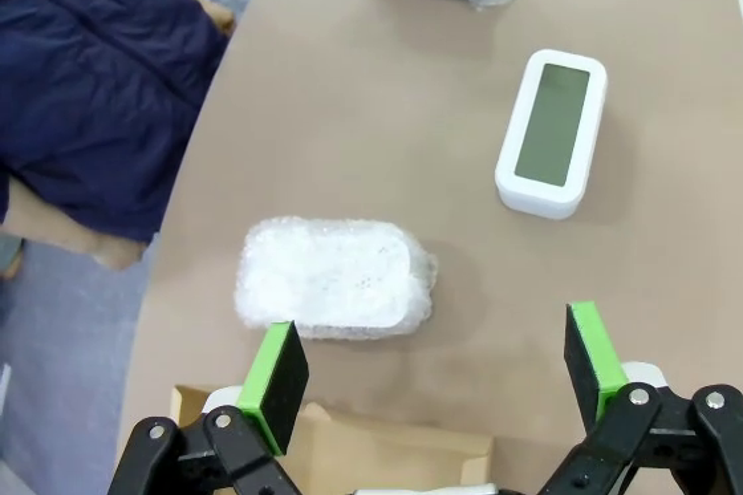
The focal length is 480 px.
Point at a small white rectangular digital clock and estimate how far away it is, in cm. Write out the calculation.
Location: (552, 129)
Edge pixels: (509, 123), (594, 144)
Apparent size = sqrt((594 - 509)^2 + (144 - 123)^2) = 88 px
Physical size ≈ 7.1 cm
Depth = focal length * physical size / apparent size = 480 * 7.1 / 88 = 38.7 cm
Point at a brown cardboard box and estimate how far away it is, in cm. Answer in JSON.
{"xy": [340, 454], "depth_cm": 35.8}
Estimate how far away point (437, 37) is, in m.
0.484
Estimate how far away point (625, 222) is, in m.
0.384
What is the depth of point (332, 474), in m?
0.353
